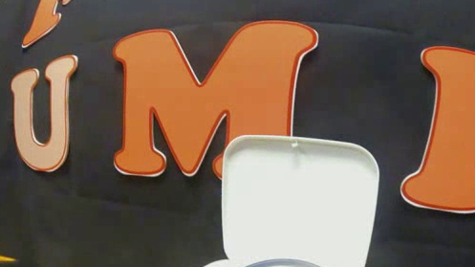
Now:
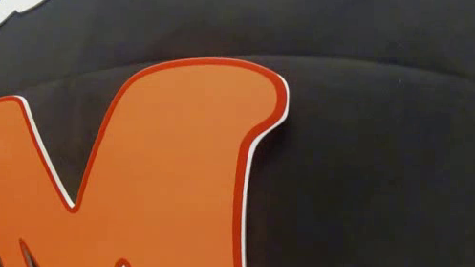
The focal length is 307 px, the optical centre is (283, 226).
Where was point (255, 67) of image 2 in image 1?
[303, 26]
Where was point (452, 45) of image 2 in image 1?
[396, 17]
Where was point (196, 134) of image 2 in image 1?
[275, 52]
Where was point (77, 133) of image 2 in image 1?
[207, 49]
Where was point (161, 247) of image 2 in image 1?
[251, 102]
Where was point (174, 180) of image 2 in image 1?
[262, 70]
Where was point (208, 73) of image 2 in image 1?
[281, 27]
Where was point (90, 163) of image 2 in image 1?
[216, 63]
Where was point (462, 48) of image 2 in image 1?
[402, 18]
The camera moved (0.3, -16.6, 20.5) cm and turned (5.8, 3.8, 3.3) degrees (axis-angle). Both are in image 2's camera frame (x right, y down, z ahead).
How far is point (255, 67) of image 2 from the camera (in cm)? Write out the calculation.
In image 1: (303, 26)
Lens distortion: too large to triangulate
Depth: about 16.0 cm
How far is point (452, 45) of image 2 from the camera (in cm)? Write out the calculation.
In image 1: (396, 17)
Lens distortion: too large to triangulate
Depth: about 15.2 cm
